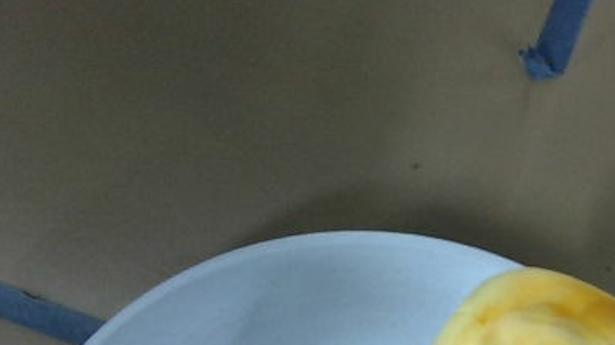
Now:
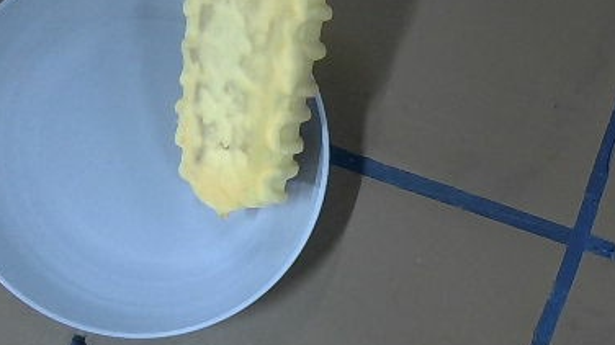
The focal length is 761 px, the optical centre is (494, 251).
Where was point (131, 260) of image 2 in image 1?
out of view
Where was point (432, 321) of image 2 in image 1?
out of view
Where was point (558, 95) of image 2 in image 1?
out of view
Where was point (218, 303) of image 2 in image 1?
out of view
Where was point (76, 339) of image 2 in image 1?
out of view
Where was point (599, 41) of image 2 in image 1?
out of view
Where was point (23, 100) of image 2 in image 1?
out of view
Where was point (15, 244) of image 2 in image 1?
out of view
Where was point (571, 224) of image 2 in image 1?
out of view
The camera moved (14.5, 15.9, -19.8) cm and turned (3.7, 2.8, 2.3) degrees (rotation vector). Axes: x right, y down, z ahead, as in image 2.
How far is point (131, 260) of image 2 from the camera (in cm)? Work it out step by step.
In image 1: out of view, so can't triangulate
Depth: about 42.4 cm
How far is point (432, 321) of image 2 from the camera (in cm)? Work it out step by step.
In image 1: out of view, so can't triangulate
Depth: about 43.5 cm
